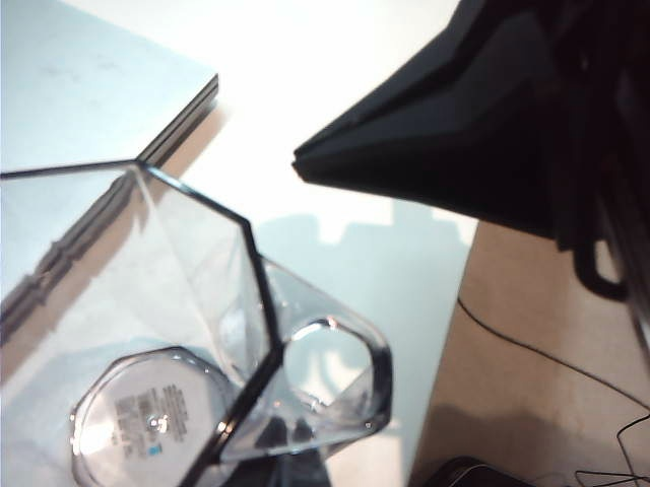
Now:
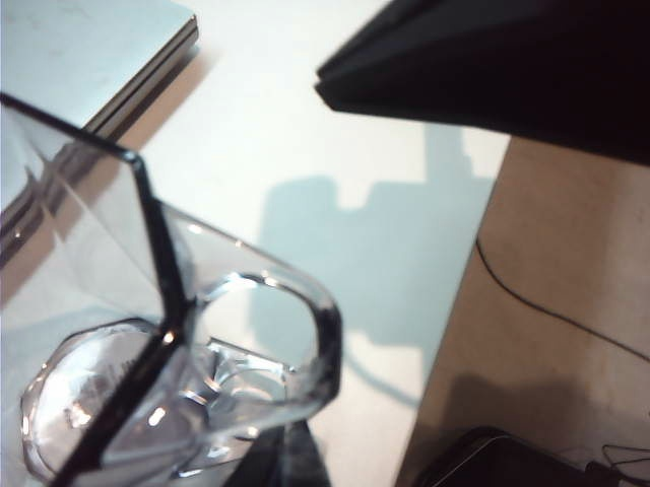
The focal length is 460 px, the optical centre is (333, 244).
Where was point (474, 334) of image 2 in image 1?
[449, 365]
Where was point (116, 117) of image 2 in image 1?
[149, 162]
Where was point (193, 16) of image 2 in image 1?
[215, 75]
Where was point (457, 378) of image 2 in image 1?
[434, 410]
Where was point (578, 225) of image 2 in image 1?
[541, 260]
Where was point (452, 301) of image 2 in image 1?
[450, 324]
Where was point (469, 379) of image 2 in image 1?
[446, 411]
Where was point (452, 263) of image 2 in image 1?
[448, 291]
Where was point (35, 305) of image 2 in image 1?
[79, 332]
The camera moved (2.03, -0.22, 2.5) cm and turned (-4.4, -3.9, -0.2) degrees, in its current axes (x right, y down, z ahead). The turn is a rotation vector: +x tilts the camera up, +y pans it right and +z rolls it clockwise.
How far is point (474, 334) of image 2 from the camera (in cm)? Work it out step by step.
Match in image 1: (449, 365)
Lens distortion: small
With the camera's turn undone = (449, 365) rotated by (4.4, 3.9, 0.2) degrees = (480, 330)
Parallax in x = 480 − 474 = 6 px, too small to triangulate
Estimated depth ≈ 94.5 cm
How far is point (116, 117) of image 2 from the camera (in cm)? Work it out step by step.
Match in image 1: (149, 162)
Lens distortion: small
With the camera's turn undone = (149, 162) rotated by (4.4, 3.9, 0.2) degrees = (182, 127)
Parallax in x = 182 − 116 = 66 px
Pixels from centre = 182 − 333 = -151 px
Depth = (focal length × move right − pixels from centre × move ahead) ÷ parallax = (460 × 2.03 − (-151) × 2.5) ÷ 66 = (933.8 − (-377.5)) ÷ 66 = 1311.3 ÷ 66 = 19.9 cm
